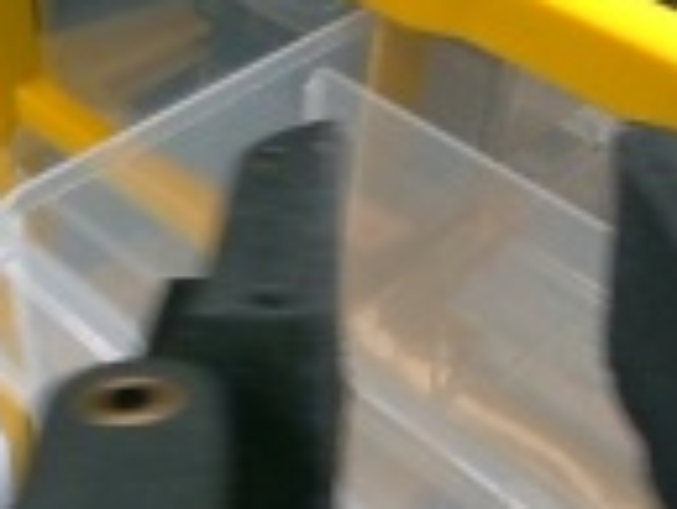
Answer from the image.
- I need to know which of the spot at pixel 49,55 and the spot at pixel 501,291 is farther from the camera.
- the spot at pixel 49,55
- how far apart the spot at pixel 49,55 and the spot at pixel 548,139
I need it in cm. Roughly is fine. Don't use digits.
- sixteen centimetres
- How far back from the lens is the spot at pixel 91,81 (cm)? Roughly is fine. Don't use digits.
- thirty-one centimetres
